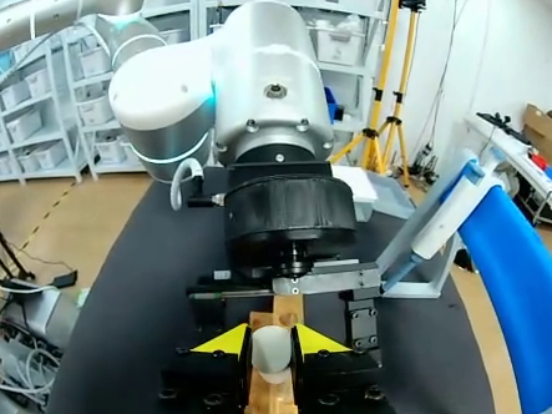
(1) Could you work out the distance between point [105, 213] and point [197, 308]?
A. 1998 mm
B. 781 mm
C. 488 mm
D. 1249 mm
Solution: A
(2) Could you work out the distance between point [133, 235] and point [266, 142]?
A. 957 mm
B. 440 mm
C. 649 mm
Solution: B
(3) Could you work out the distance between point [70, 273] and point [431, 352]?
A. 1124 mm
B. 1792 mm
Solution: B
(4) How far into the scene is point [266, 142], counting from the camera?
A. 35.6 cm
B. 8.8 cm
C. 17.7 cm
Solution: C
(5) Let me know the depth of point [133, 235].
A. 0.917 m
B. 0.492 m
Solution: B
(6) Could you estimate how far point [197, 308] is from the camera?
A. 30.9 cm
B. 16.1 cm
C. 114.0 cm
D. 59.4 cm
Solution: B
